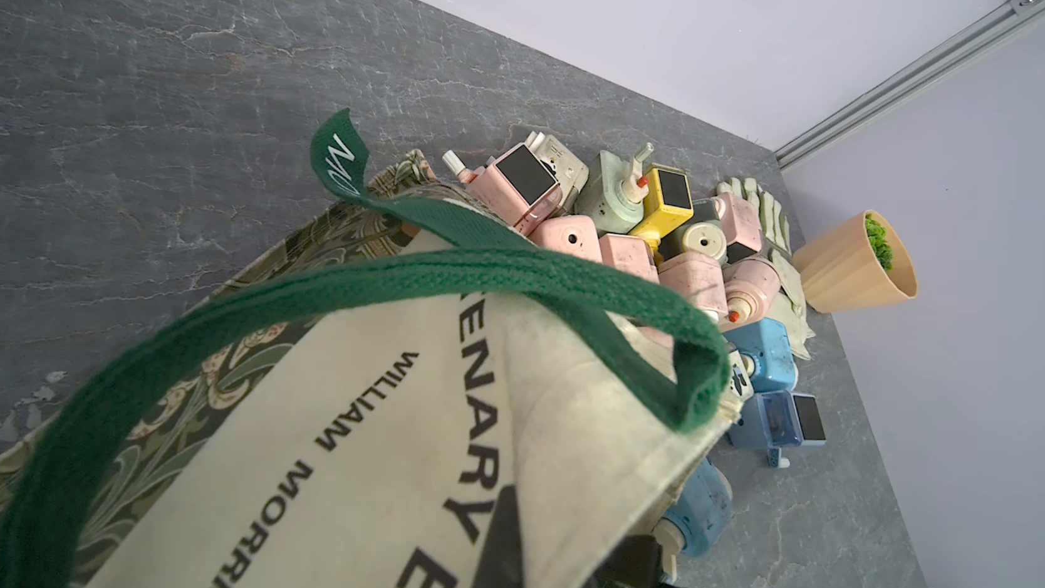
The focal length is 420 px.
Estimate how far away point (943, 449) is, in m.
0.610
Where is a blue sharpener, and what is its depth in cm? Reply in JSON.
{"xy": [760, 341], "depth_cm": 50.4}
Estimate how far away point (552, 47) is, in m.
0.579
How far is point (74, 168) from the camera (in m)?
0.279
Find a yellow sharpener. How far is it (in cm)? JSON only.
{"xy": [668, 200], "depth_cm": 45.4}
